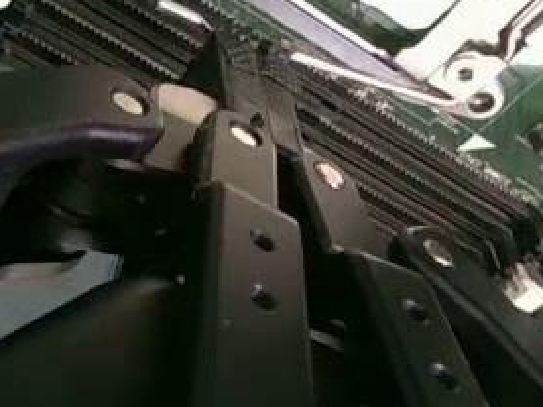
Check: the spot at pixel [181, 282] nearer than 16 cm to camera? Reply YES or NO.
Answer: YES
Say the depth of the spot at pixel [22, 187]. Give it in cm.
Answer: Looks like 10.4 cm.
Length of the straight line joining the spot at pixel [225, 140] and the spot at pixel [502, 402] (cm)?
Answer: My estimate is 5.1 cm.
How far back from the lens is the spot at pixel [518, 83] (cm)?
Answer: It's 18.1 cm away.
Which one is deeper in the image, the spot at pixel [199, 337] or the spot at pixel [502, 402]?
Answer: The spot at pixel [502, 402] is farther.
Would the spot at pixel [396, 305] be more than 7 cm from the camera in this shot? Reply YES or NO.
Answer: YES
